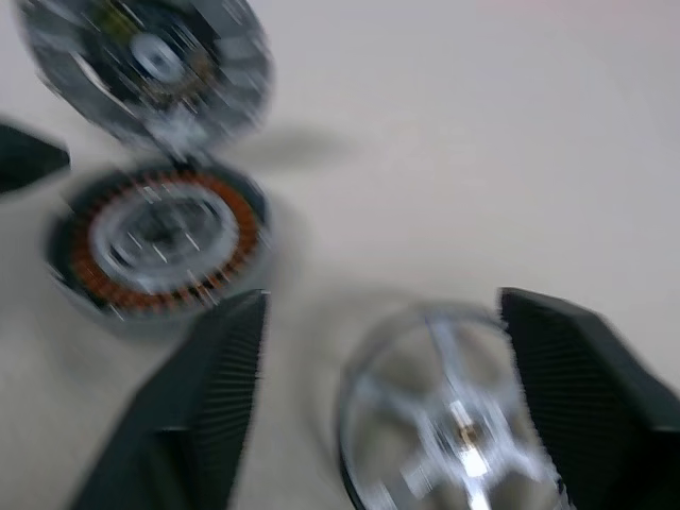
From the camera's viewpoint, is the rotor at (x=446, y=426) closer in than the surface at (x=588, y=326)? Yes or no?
no

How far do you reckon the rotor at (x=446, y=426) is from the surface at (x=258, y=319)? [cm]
about 7.4 centimetres

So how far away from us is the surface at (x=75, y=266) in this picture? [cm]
about 16.5 centimetres

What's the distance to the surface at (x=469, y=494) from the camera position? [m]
about 0.131 metres

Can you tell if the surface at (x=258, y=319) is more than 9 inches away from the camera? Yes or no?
no

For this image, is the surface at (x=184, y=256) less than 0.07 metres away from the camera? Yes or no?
no

